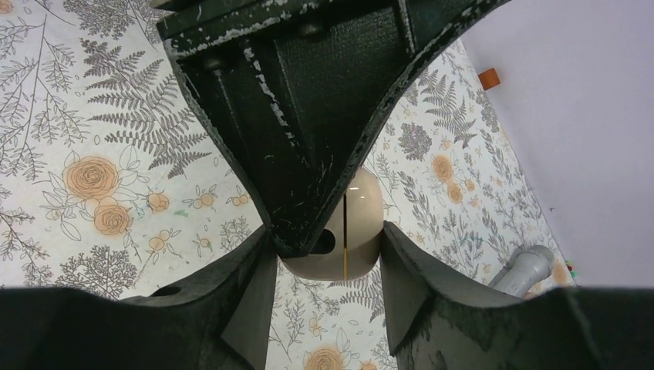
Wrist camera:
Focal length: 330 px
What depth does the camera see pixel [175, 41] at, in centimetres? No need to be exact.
8 cm, roughly.
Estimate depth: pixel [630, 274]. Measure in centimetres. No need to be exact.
Approximately 53 cm.
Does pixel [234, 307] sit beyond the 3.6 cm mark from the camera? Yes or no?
Yes.
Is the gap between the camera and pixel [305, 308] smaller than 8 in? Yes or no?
No.
